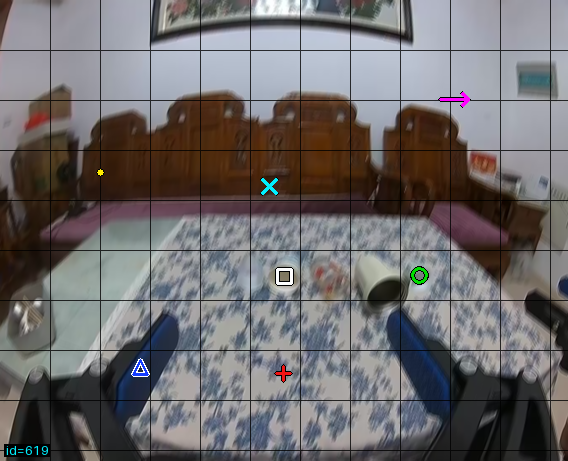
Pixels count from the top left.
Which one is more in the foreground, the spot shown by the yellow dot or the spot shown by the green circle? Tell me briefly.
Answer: Going with the spot shown by the green circle.
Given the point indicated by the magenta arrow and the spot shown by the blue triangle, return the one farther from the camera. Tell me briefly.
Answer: I'd go with the point indicated by the magenta arrow.
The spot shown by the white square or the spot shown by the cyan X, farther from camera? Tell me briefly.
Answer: the spot shown by the cyan X
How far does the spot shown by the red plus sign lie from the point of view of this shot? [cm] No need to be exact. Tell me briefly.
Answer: 36 cm, roughly.
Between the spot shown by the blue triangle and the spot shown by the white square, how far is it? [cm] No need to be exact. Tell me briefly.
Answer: I'd say 47 cm.
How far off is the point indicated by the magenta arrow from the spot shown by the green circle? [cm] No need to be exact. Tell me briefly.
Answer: About 176 cm apart.
